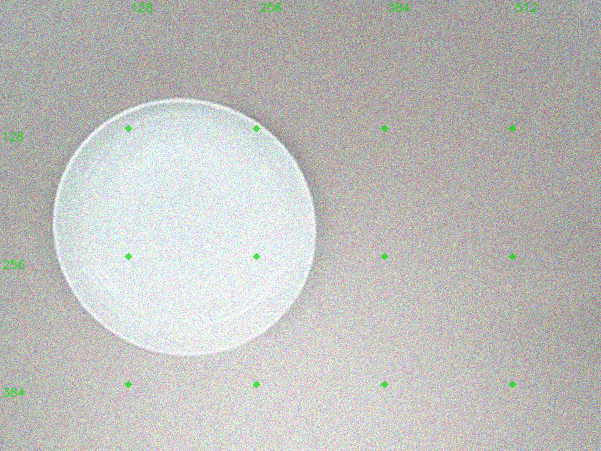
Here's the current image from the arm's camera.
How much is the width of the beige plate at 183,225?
0.200 m
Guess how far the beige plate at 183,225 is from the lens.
0.569 m
